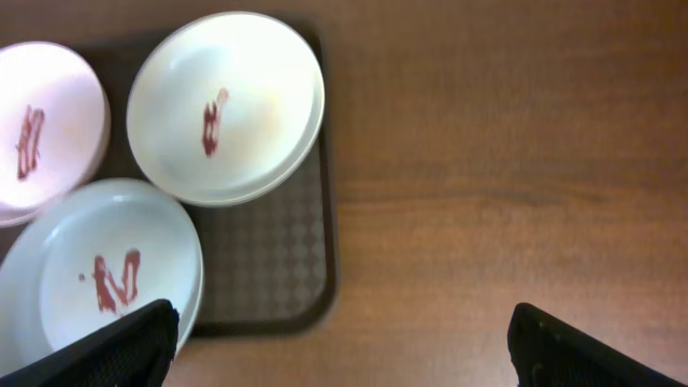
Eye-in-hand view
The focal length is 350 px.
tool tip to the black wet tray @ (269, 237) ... 0.223 metres
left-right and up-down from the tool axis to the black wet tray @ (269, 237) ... left: 0.064 metres, then down: 0.093 metres
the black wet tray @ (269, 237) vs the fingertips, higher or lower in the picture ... higher
